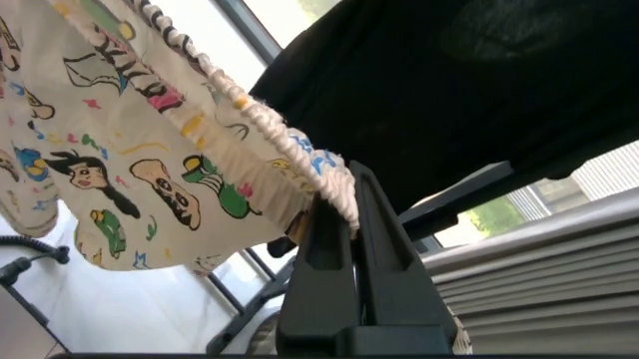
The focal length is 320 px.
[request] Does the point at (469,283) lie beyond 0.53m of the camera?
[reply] yes
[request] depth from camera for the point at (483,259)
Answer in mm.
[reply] Estimated at 1090mm.
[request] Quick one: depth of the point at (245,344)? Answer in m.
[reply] Maybe 0.92m.
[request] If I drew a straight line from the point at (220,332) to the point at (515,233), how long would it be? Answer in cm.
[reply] 93cm
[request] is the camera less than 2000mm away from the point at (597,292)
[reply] yes
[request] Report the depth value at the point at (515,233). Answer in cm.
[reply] Around 101cm.
